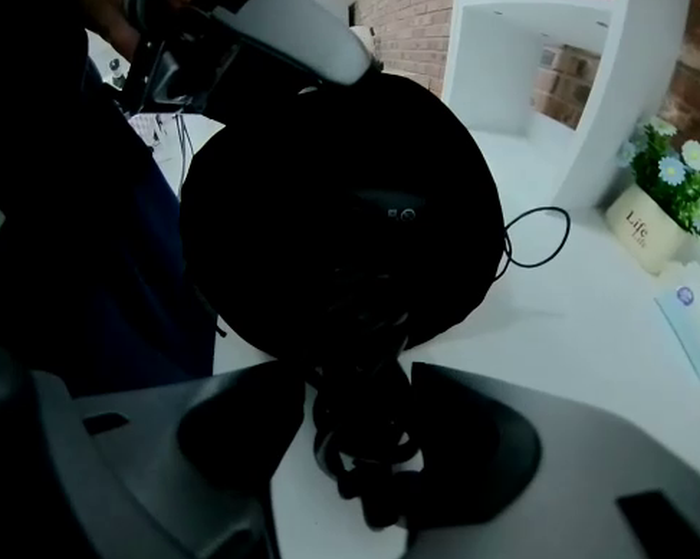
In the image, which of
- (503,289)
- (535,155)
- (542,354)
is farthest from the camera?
(535,155)

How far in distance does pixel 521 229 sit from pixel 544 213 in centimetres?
6.2

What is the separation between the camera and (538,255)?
176 mm

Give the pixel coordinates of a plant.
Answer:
(666, 181)

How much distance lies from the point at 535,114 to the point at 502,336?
1.739 feet

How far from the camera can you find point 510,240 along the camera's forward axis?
190 millimetres

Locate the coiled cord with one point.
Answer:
(365, 439)

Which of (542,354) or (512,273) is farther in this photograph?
(512,273)

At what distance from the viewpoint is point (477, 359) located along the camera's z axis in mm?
135

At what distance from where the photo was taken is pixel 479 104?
0.308 m

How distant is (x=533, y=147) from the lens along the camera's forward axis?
12.60 inches

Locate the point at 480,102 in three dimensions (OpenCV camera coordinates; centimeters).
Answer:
(25.8, -34.8, 30.5)

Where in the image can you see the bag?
(334, 168)

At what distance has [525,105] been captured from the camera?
0.997 ft

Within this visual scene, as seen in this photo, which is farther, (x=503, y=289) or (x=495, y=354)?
(x=503, y=289)

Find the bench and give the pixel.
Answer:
[595,341]

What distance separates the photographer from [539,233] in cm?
19.1

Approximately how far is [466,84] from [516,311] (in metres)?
0.417

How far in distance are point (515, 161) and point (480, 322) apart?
32.6cm

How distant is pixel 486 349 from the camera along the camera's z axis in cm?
13.8

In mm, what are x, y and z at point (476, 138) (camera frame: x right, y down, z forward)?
(243, -269, 328)
